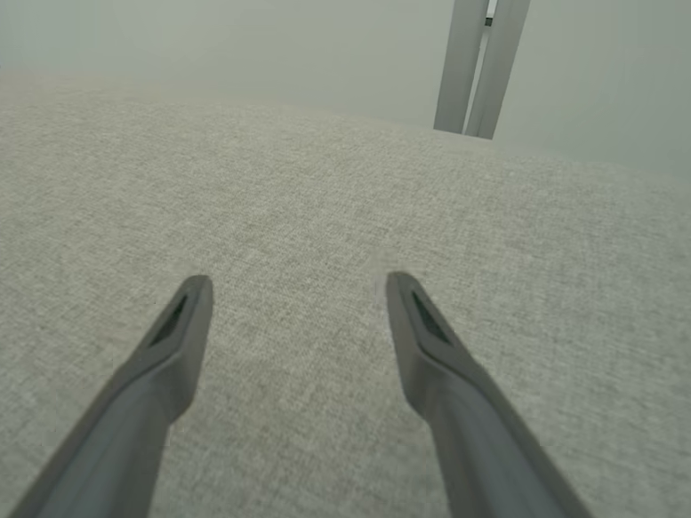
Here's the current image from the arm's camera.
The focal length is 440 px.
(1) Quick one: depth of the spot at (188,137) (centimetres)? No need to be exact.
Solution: 24 centimetres
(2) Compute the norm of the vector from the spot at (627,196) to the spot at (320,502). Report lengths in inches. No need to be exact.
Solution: 8 inches
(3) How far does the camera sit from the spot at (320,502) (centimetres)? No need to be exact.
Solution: 9 centimetres
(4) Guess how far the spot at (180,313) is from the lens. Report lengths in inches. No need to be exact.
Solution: 4 inches
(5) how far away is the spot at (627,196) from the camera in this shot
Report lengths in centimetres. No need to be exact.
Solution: 21 centimetres
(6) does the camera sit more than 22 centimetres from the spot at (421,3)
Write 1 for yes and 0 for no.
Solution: 1
